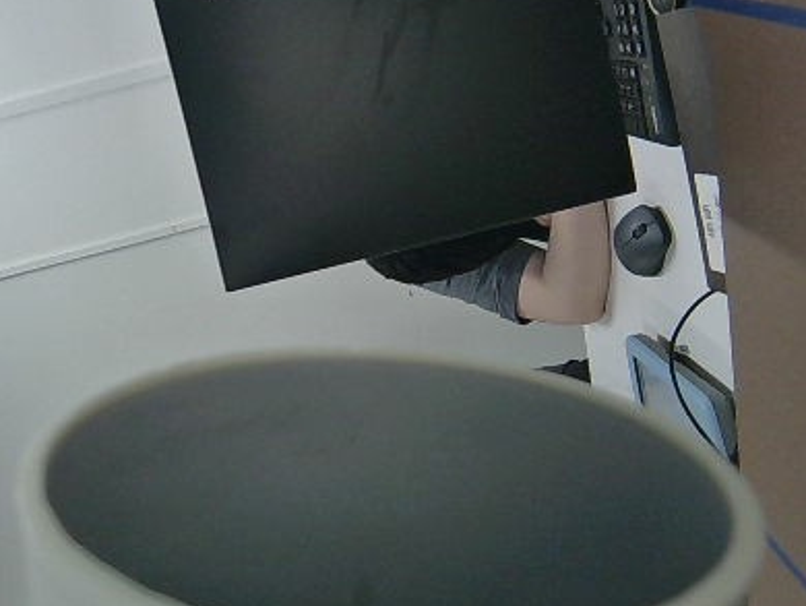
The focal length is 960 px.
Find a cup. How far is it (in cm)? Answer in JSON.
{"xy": [317, 567], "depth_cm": 15.4}
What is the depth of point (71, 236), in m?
2.634
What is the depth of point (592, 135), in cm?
70.6
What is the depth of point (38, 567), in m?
0.105
